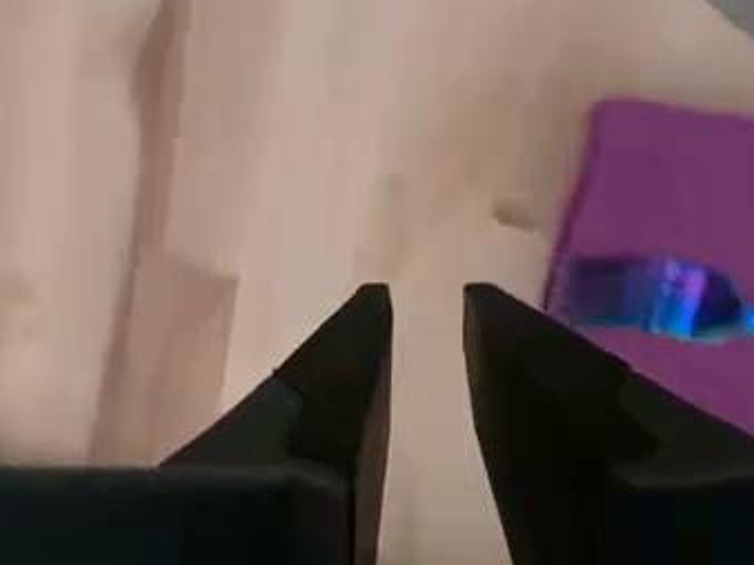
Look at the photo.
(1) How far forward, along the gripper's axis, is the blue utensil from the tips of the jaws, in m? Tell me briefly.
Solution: 0.121 meters.
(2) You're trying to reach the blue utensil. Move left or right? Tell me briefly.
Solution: Right.
